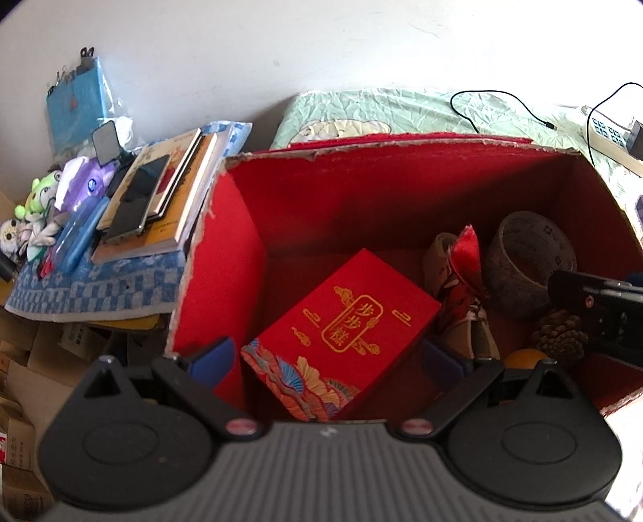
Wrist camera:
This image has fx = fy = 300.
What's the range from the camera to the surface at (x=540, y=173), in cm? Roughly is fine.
Looks like 20 centimeters.

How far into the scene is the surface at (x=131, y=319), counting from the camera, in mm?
It's 305 millimeters away.

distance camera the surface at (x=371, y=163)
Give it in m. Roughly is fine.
Maybe 0.20 meters.

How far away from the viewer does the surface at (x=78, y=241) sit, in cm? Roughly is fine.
The surface at (x=78, y=241) sits about 35 centimeters away.

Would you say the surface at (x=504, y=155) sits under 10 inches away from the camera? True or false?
True

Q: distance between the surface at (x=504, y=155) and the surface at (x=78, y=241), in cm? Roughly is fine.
Just about 56 centimeters.

